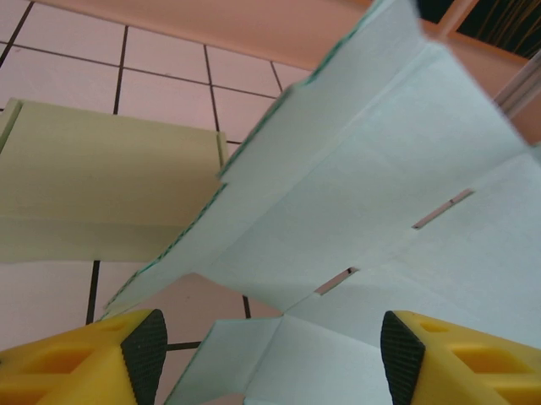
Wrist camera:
Question: Where along the depth axis is pixel (109, 139), counting from the camera?
Answer: 0.238 m

Question: Give me the range from the camera to the flat olive-green box near (101, 186).
Answer: 0.212 m

Question: Say whether pixel (170, 204) is located less than 0.3 m from the camera that shot this.
Answer: yep

Question: Is pixel (168, 190) nearer the camera than pixel (491, 76), or is it the reverse?
Answer: pixel (168, 190)

